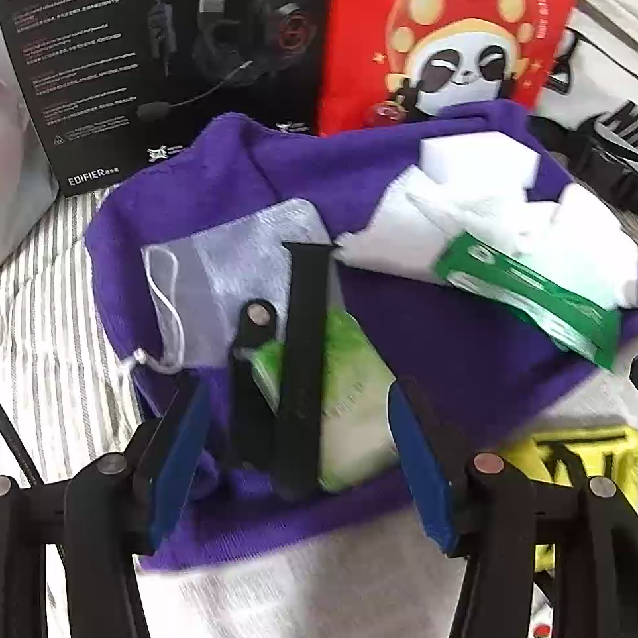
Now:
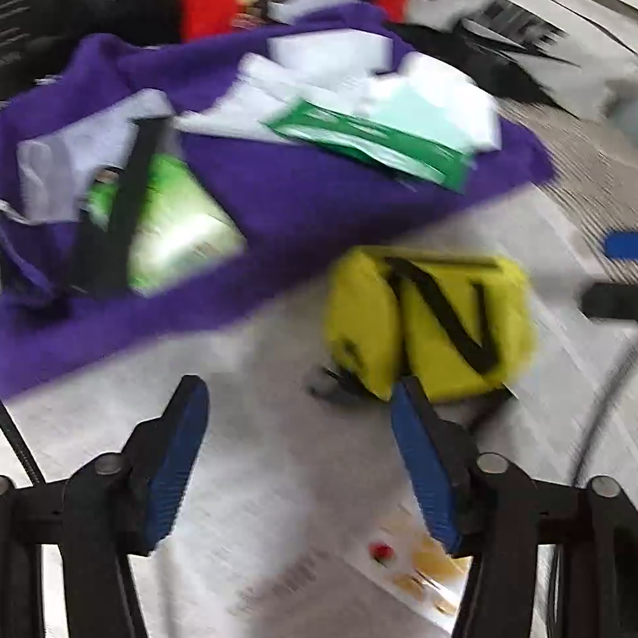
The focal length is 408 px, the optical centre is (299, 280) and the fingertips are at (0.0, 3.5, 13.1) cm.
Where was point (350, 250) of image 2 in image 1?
[521, 439]
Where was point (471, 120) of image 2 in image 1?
[619, 276]
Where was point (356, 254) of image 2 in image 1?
[528, 445]
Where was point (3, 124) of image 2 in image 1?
[115, 215]
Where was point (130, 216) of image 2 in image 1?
[304, 390]
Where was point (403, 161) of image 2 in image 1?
[565, 331]
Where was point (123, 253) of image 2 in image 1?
[313, 447]
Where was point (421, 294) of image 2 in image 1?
[567, 471]
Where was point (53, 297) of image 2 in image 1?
[218, 482]
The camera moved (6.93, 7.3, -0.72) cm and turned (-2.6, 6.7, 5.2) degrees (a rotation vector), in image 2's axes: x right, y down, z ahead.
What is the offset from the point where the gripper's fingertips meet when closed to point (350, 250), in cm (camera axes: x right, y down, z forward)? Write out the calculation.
Match in image 1: (521, 439)
Lens distortion: too large to triangulate
Estimated depth ~ 20.1 cm
Right of the camera = (x - centre x) * depth / focal length = (350 - 299) * 20.1 / 408 = 2.5 cm
Down from the camera = (y - centre y) * depth / focal length = (250 - 280) * 20.1 / 408 = -1.5 cm
Offset = (right, down, depth) - fingertips = (2.5, -1.5, 20.1) - (0.0, 3.5, 13.1) = (2.5, -5.0, 7.0) cm
If I closed now, would that point be between the fingertips? no
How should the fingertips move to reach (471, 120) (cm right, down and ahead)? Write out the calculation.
Match in image 1: (619, 276)
Lens distortion: too large to triangulate
Estimated depth ~ 23.5 cm
Right of the camera ~ 11.2 cm
Down from the camera ~ -10.5 cm
Offset = (right, down, depth) - fingertips = (11.2, -10.5, 23.5) - (0.0, 3.5, 13.1) = (11.2, -14.0, 10.4) cm
If I closed now, would that point be between the fingertips? no
